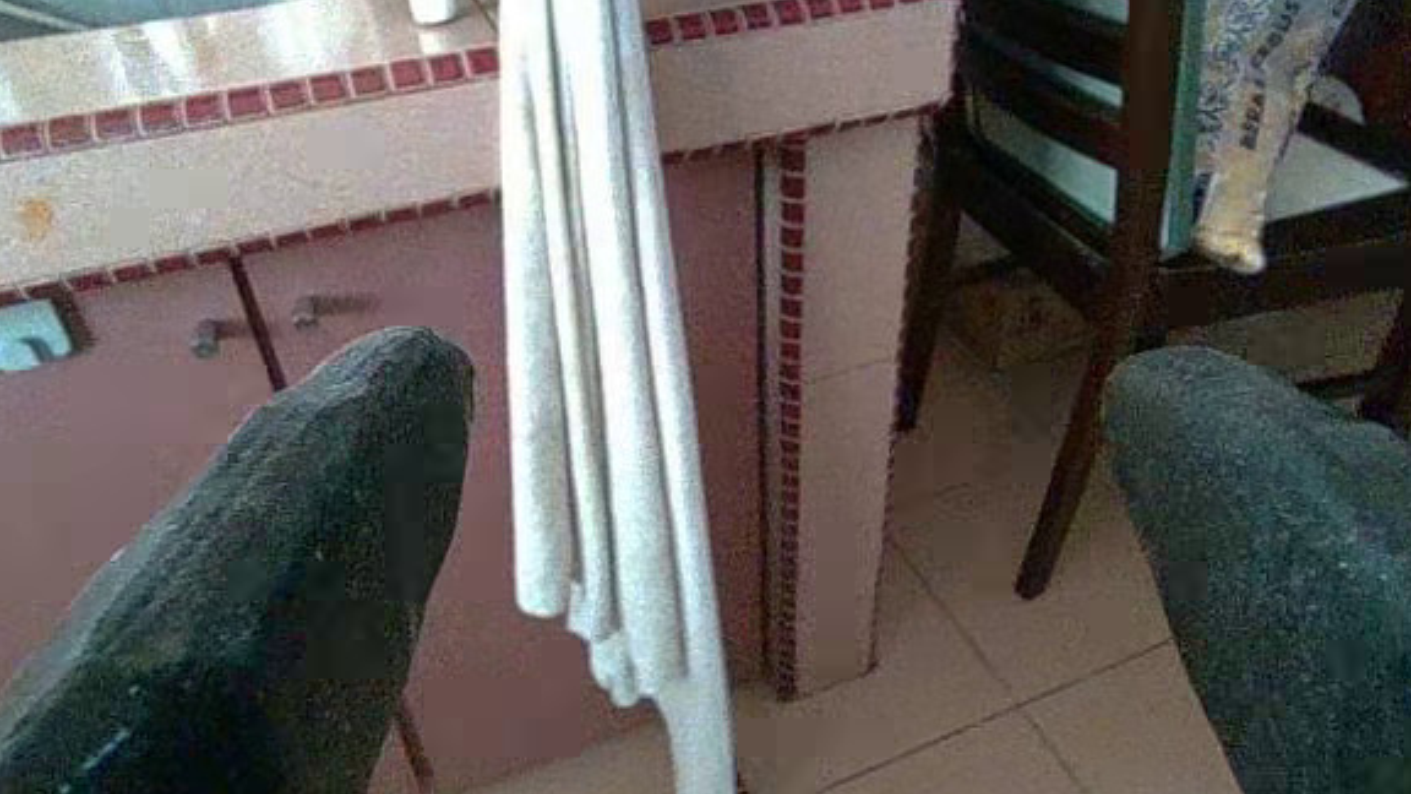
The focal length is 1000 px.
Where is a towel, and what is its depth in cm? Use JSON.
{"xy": [613, 559], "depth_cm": 68.7}
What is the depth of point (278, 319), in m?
0.606
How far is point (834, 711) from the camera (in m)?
0.993
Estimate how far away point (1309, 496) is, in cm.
7.0
